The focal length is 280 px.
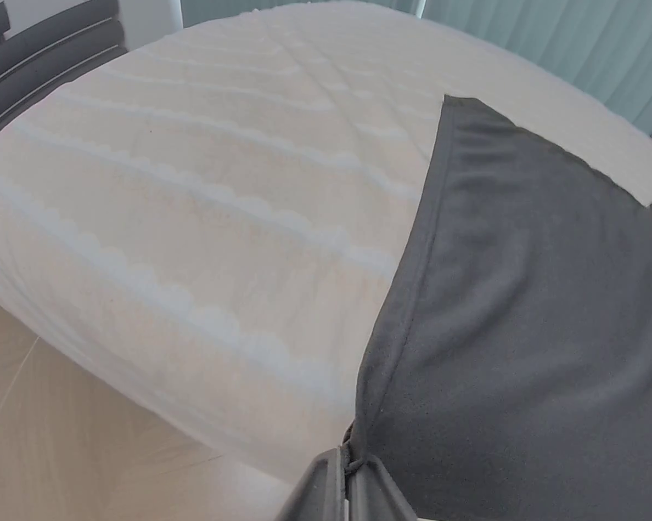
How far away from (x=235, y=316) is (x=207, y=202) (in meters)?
0.088

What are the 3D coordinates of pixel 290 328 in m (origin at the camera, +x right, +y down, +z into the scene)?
(-0.018, 0.034, 0.140)

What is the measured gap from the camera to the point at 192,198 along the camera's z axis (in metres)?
0.189

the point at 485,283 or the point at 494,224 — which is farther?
the point at 494,224

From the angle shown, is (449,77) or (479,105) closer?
(479,105)

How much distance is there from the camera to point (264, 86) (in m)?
0.309

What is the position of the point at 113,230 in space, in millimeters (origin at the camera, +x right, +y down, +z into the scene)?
(-142, -25, 170)

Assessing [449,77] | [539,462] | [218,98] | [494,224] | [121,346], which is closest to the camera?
[539,462]

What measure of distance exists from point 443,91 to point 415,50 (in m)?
0.244

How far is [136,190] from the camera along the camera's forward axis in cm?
19.1

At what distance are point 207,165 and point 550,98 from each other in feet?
2.537

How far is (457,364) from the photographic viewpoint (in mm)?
123

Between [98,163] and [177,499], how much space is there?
21.51 inches

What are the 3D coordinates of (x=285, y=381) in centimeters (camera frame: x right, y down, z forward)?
(-2.0, 5.7, 12.8)

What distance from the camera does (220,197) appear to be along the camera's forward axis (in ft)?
0.626

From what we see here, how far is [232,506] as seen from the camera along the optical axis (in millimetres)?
384

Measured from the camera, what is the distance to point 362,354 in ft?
0.444

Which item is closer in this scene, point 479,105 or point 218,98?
point 218,98

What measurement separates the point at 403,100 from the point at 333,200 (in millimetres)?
218

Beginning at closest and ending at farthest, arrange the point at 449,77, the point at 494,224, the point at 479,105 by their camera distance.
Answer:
the point at 494,224 → the point at 479,105 → the point at 449,77

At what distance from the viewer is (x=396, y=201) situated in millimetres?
204

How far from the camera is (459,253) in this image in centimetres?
16.2

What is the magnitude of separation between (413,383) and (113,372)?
0.695 ft
